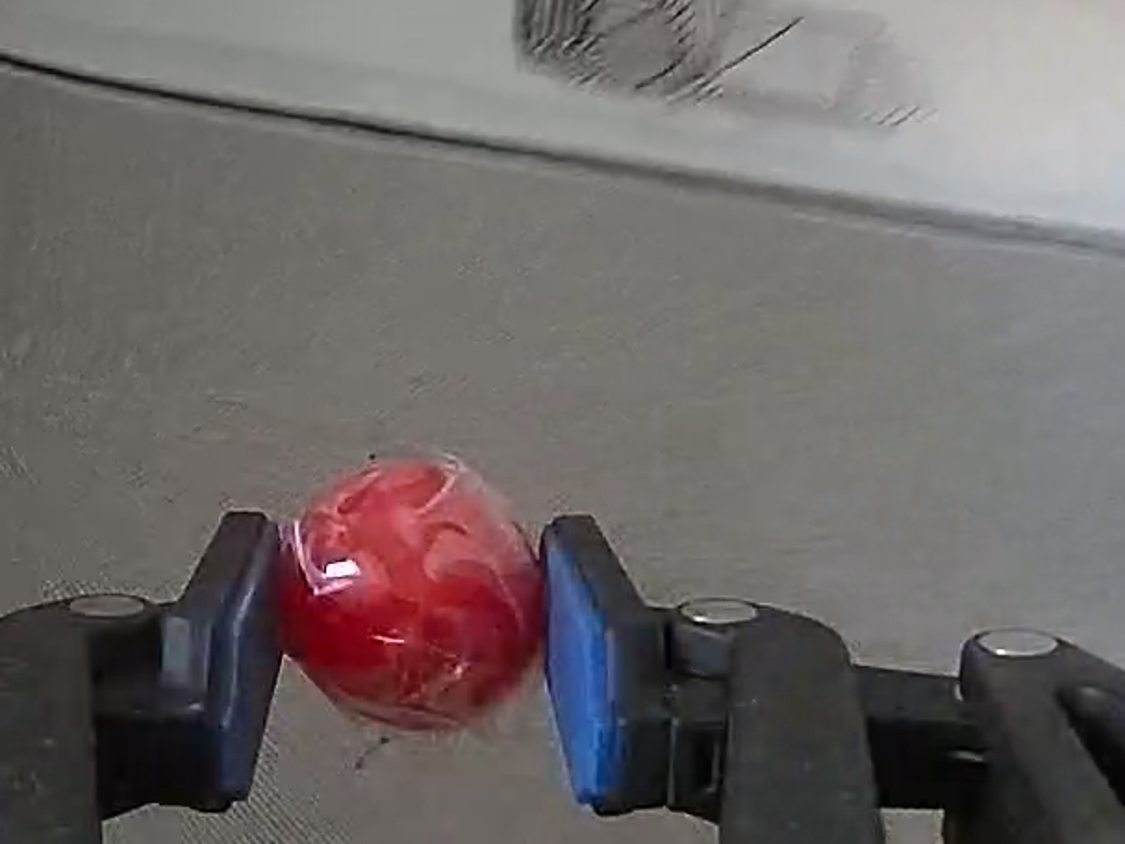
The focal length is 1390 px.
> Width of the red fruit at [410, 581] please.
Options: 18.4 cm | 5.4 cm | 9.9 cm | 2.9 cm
2.9 cm
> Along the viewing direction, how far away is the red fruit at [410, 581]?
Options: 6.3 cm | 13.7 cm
13.7 cm
